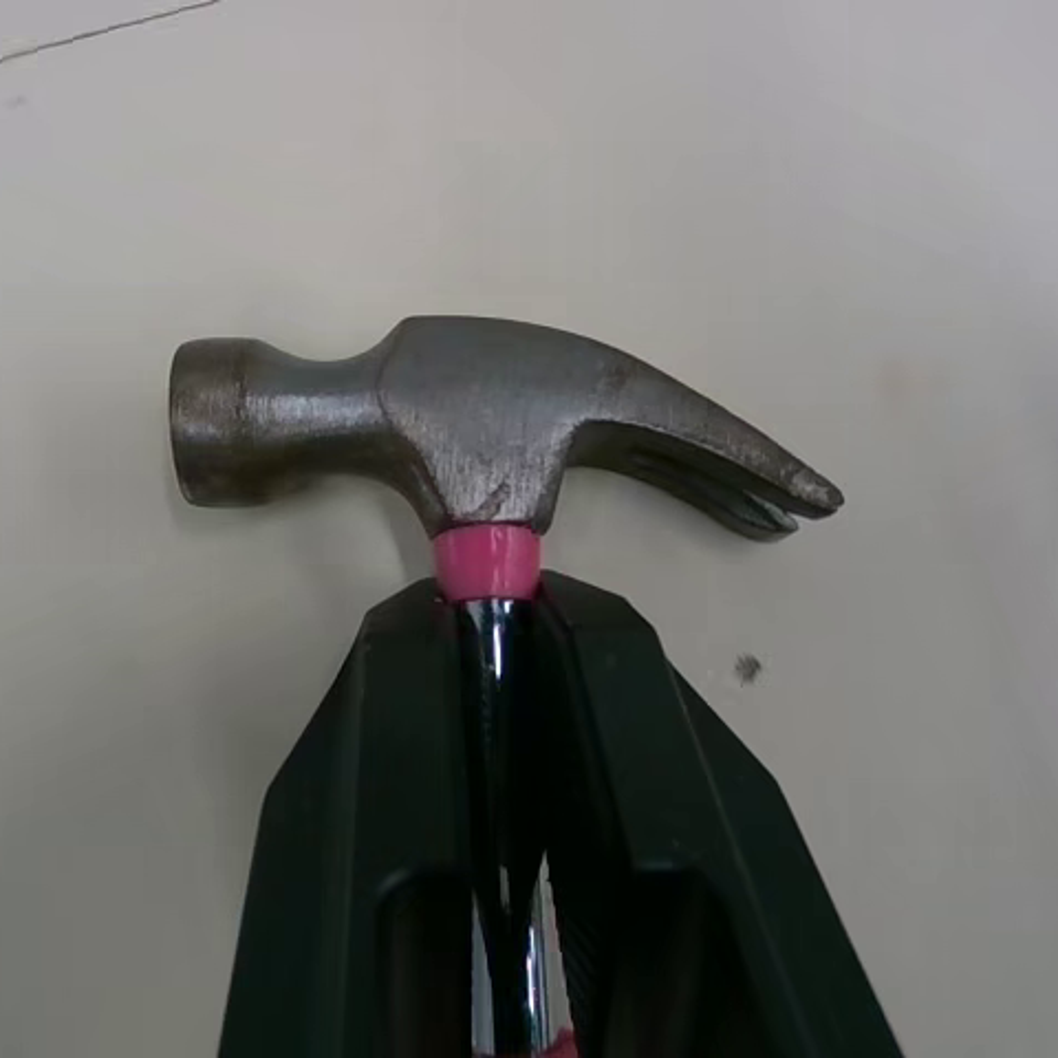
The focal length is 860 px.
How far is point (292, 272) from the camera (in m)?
0.115
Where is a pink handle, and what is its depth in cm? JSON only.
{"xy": [488, 565], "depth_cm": 9.1}
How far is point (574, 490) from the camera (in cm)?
10.6
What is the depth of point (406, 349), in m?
0.096
